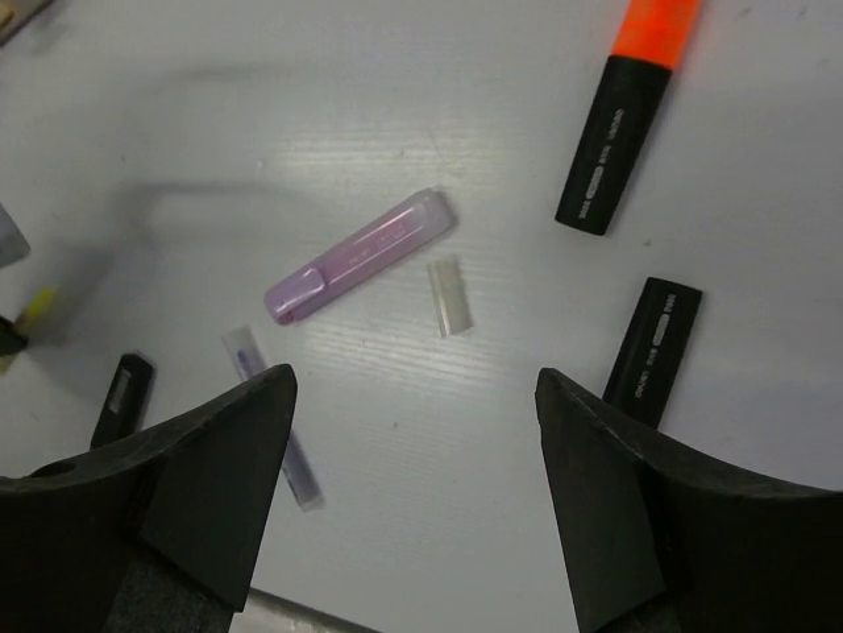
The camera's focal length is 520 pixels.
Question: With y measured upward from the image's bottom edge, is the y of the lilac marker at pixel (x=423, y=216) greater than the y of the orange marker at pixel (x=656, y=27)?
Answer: No.

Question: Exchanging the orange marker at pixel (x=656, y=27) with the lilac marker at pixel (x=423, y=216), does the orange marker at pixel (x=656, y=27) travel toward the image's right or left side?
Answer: Left.

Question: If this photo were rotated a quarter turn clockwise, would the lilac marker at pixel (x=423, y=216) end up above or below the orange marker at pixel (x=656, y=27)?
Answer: Above.

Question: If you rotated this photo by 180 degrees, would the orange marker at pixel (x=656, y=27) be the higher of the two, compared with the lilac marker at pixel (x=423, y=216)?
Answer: No.

